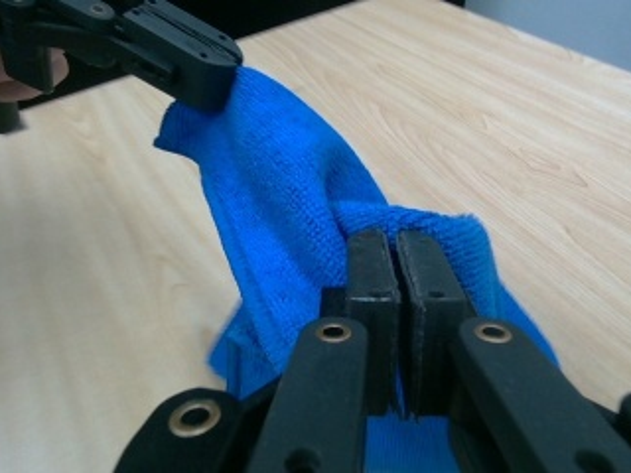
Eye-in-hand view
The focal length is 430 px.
1. Which lies at the greater depth: the point at <223, 97> or the point at <377, 219>?
Options: the point at <223, 97> | the point at <377, 219>
the point at <223, 97>
2. How far back from the lens is the point at <525, 69>?
Options: 17in | 11in | 8in | 25in
17in
3. Please tell me the depth of the point at <407, 253> as seen from the camera.
Options: 4in | 2in
4in
4. i need the depth for the point at <450, 393>
Options: 3in | 1in
3in
5. how far away is the point at <525, 69> from the point at <407, 253>
Options: 44in | 17in | 27in
17in
6. What distance is the point at <62, 239> from the camera at?
Options: 19in | 13in
13in
